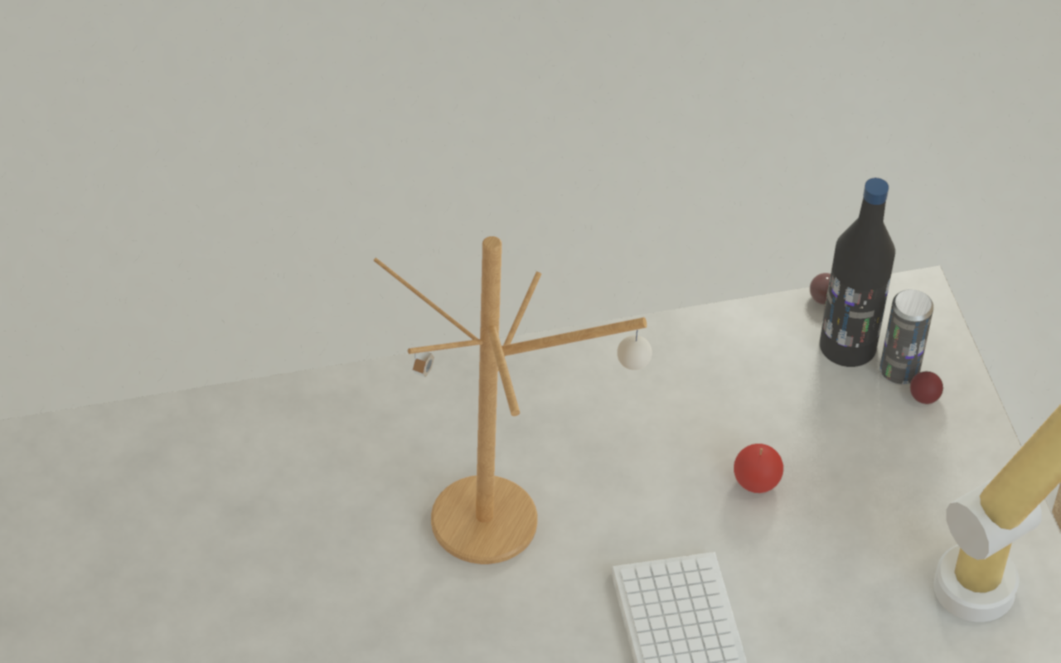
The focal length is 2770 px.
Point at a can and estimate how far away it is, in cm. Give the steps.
Location: (906, 336)
Endpoints: (886, 332), (926, 340)
Size in the image = sqrt((926 - 886)**2 + (340 - 332)**2) = 41 px
Real size ~ 5.1 cm
Distance from the camera = focal length * real size / size in the image = 2770 * 5.1 / 41 = 344.6 cm
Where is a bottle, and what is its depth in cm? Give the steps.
Location: (859, 283)
Endpoints: (831, 266), (890, 277)
Size in the image = sqrt((890 - 831)**2 + (277 - 266)**2) = 60 px
Real size ~ 7.6 cm
Distance from the camera = focal length * real size / size in the image = 2770 * 7.6 / 60 = 350.9 cm
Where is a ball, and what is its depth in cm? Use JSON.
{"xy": [926, 387], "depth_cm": 352.7}
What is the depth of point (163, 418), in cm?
350.6
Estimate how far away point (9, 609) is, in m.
3.310
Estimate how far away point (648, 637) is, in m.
3.291
